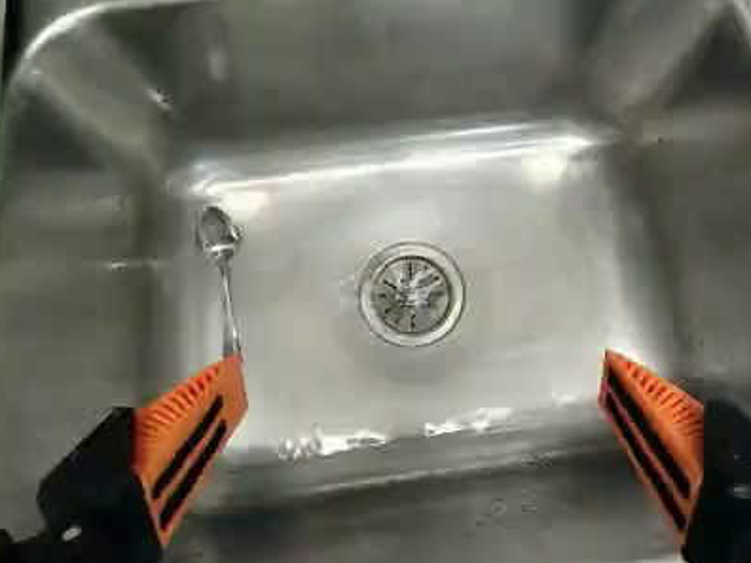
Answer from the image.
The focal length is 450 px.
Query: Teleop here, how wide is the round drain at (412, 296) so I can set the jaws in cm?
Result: 11.2 centimeters
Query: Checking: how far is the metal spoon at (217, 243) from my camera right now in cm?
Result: 48.4 centimeters
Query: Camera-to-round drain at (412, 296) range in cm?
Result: 49.0 centimeters
